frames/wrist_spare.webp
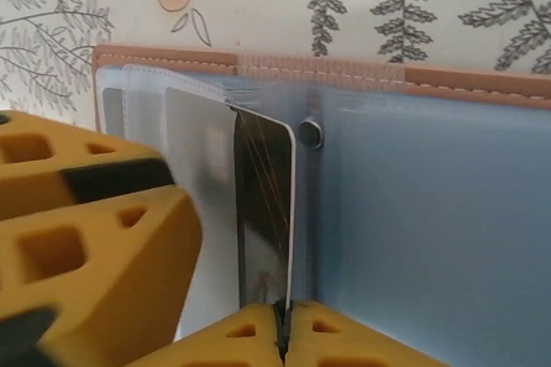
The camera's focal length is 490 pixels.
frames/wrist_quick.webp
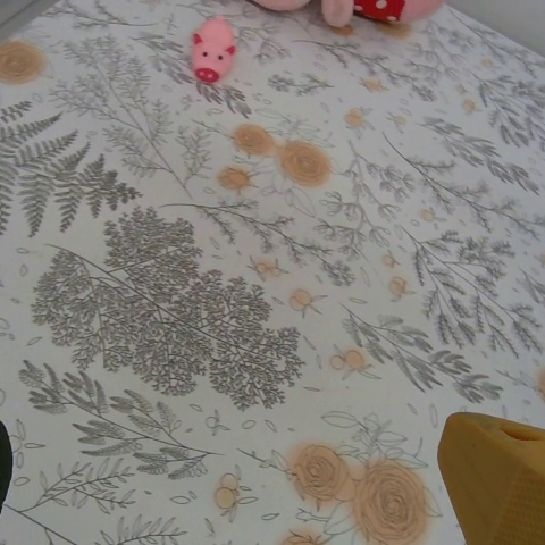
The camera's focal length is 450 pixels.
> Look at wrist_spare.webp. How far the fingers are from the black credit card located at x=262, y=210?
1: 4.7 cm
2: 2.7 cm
2
